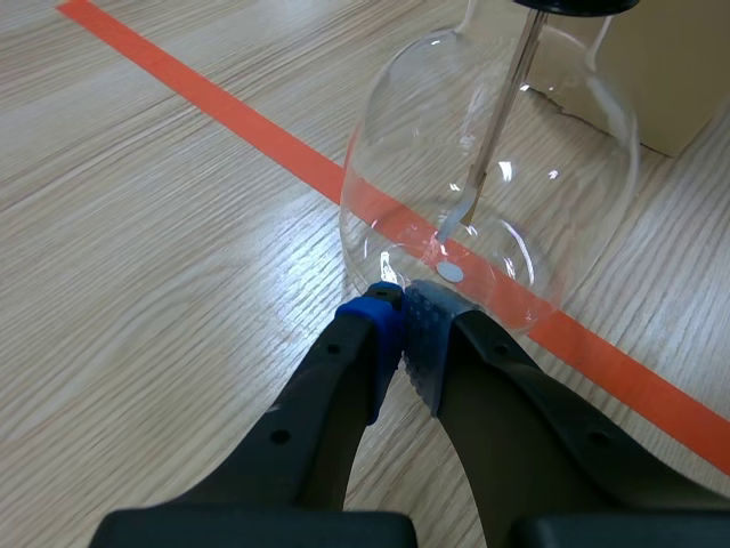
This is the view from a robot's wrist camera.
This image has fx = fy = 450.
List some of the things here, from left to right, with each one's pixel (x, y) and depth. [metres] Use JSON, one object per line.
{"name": "clear glass flask", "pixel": [554, 129], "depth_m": 0.254}
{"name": "cardboard box", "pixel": [667, 59], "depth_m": 0.218}
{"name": "orange tape strip", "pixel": [706, 433], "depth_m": 0.162}

